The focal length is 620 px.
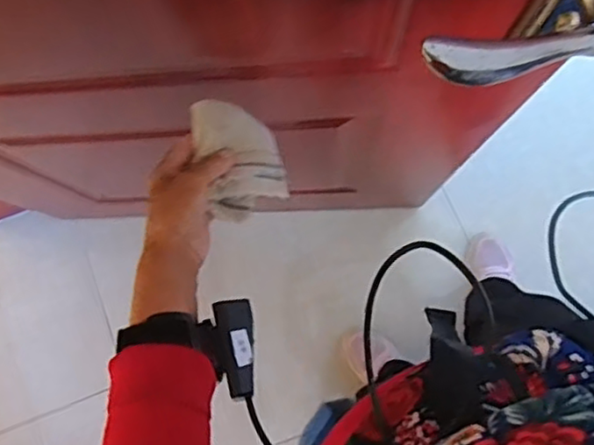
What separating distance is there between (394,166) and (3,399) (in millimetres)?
1027

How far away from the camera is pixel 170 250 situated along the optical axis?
18.51 inches

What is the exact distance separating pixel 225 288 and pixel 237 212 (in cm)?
112.4

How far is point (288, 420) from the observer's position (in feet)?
5.591

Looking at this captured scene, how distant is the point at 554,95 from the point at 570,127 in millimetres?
81

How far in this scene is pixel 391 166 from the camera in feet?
4.329

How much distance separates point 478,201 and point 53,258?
96.0 cm

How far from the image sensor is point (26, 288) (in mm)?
1405

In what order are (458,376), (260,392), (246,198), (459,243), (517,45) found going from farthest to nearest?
1. (260,392)
2. (459,243)
3. (246,198)
4. (458,376)
5. (517,45)

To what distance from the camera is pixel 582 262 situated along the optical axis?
1303mm

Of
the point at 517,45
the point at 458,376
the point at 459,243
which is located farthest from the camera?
the point at 459,243

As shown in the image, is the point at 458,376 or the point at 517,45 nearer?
the point at 517,45

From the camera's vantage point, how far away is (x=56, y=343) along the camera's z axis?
145.9cm

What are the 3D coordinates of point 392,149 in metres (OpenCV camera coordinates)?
(0.195, -0.156, 1.304)

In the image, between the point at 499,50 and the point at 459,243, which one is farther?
the point at 459,243

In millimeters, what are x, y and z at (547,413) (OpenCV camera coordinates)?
(108, 82, 292)

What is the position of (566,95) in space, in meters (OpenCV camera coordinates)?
(0.589, -0.287, 1.411)

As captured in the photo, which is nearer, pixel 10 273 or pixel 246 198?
pixel 246 198

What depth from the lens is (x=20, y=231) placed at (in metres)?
1.361

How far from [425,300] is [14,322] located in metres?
0.933

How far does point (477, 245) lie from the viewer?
4.418 ft

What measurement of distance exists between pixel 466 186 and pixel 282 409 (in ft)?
2.548

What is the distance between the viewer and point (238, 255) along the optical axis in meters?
1.610
